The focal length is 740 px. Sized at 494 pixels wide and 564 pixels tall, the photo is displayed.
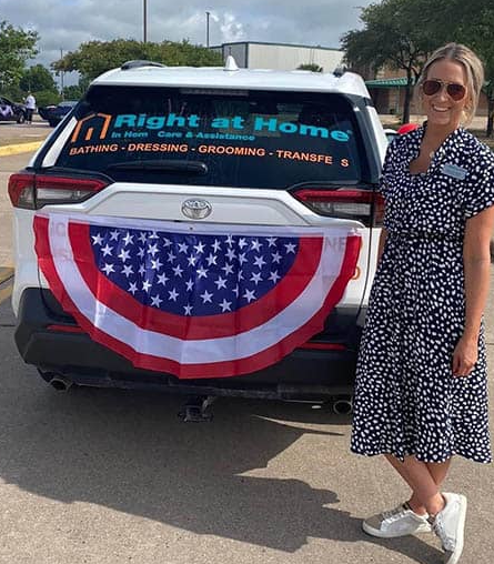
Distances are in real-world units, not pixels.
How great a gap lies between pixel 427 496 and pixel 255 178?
4.95 ft

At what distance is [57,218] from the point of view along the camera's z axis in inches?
128

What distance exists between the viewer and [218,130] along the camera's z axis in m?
3.36

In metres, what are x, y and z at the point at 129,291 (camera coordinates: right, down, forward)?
(-0.51, 0.04, 3.21)

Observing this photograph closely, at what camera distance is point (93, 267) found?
127 inches

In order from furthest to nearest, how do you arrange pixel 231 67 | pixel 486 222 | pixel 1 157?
pixel 1 157 → pixel 231 67 → pixel 486 222

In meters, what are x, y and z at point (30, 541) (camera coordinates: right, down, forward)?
(-0.86, 1.03, 2.94)

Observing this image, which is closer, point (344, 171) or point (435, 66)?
point (435, 66)

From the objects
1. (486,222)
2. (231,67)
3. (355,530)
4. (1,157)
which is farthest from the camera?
(1,157)

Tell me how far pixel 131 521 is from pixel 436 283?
1.61 metres

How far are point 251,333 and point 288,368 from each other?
0.71 ft

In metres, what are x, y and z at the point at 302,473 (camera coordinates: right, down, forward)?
(0.27, 0.93, 3.55)

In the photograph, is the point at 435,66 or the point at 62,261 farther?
the point at 62,261

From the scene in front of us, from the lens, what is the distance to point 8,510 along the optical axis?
3.16 m

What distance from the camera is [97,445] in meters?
3.76

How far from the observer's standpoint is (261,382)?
10.6ft

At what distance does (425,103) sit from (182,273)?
120cm

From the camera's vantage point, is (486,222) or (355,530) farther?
(355,530)

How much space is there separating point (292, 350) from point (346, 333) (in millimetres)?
254

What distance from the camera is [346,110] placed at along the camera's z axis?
3415mm

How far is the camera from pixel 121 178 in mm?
3239

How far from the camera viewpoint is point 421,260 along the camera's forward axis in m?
2.72

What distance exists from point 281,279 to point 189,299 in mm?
406
